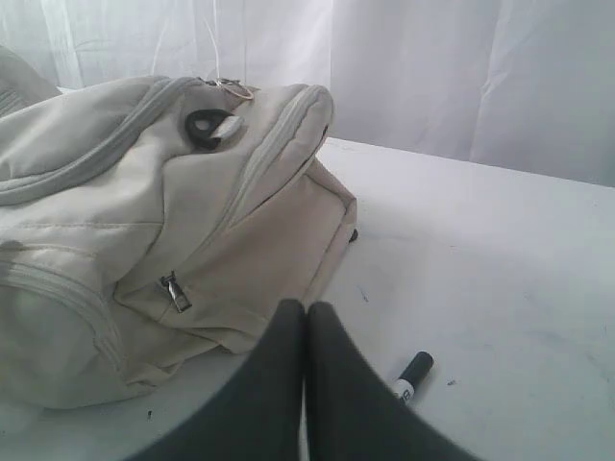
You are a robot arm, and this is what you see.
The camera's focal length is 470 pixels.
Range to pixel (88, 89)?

From the lens, pixel (88, 89) is about 32.4 cm away.

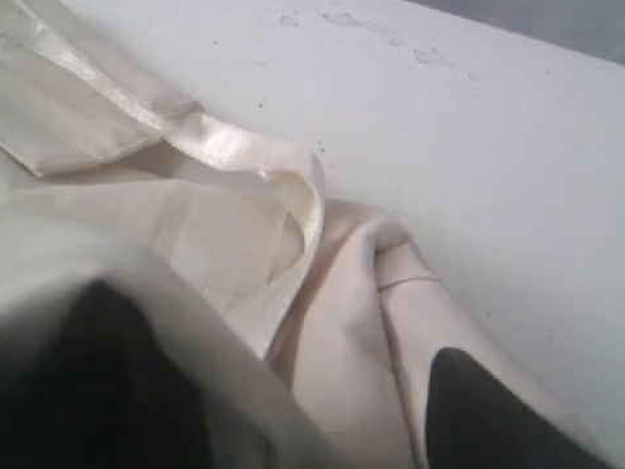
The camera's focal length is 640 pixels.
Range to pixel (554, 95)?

From the lens, pixel (554, 95) is about 32.6 cm away.

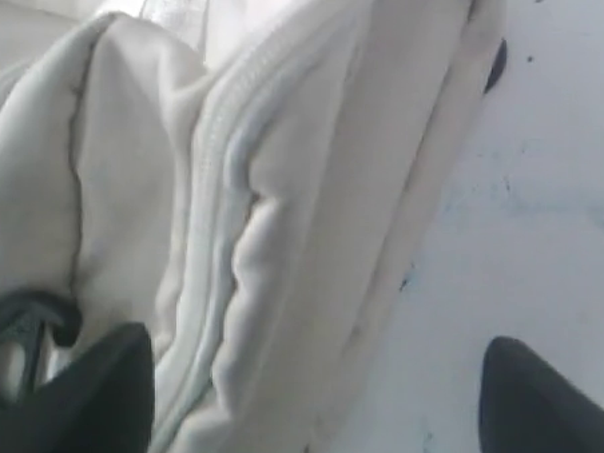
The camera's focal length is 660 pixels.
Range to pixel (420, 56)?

From the lens, pixel (420, 56) is about 23.8 cm away.

